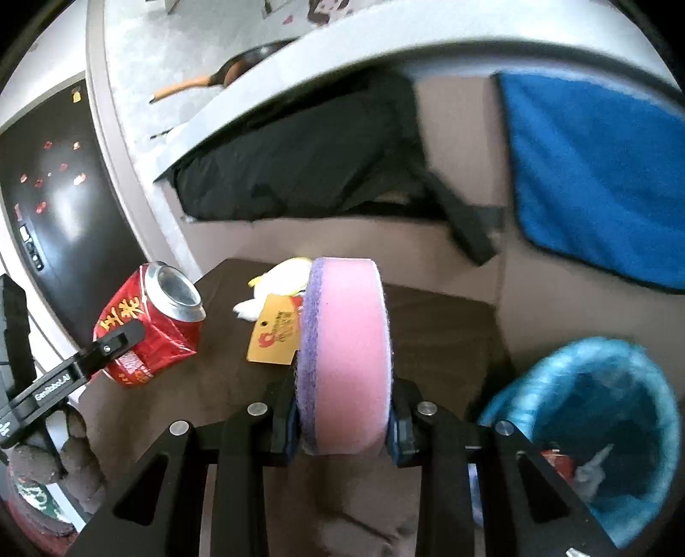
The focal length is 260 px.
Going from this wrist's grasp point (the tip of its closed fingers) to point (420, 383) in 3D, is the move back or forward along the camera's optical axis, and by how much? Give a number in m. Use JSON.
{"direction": "forward", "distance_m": 0.099}

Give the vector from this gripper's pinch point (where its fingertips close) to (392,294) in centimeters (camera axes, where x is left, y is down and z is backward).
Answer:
(-6.6, -3.1, -21.1)

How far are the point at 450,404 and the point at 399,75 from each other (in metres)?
0.307

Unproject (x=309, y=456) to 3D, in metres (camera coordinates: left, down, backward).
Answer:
(0.027, 0.143, -0.193)

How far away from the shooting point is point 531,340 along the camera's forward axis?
0.260 meters

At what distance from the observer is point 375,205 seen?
0.314 meters

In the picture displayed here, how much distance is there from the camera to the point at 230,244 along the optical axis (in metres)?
0.592

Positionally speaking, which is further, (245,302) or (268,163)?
(245,302)

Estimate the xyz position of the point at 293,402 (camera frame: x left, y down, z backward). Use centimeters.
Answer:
(1.6, 3.8, -8.2)

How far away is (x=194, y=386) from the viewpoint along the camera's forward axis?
29.0cm

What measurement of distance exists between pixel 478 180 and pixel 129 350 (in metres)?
0.331

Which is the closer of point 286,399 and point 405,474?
point 286,399

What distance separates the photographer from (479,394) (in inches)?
8.22

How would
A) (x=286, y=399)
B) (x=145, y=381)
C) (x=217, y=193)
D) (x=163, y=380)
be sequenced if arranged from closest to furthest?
(x=286, y=399) < (x=145, y=381) < (x=163, y=380) < (x=217, y=193)

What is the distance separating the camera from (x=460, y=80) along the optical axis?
15.4cm

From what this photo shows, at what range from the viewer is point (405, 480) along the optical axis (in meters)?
0.159

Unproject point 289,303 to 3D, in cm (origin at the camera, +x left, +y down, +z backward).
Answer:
(6.5, 1.6, -32.4)

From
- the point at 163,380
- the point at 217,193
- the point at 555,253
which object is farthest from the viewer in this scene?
the point at 217,193

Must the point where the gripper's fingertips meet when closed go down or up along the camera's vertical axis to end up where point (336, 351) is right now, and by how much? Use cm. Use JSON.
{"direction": "up", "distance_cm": 1.8}

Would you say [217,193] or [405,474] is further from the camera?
[217,193]

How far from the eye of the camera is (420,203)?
10.26 inches

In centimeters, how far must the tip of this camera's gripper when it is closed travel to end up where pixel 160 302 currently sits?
15.0

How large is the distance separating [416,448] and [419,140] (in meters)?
0.238

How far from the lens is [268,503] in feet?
0.524

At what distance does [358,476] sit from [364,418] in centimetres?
14.6

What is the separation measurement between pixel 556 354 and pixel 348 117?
32.7 centimetres

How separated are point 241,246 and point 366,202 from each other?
0.361 meters
